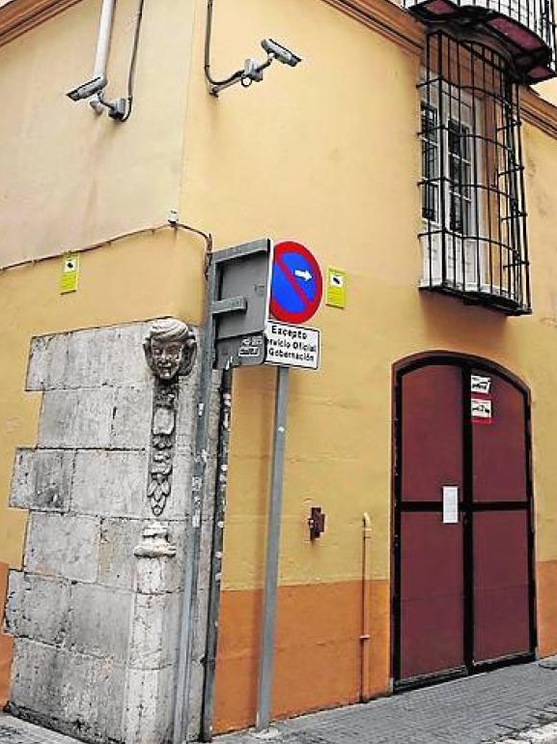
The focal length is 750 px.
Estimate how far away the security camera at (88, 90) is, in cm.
597.5
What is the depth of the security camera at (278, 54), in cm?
553.5
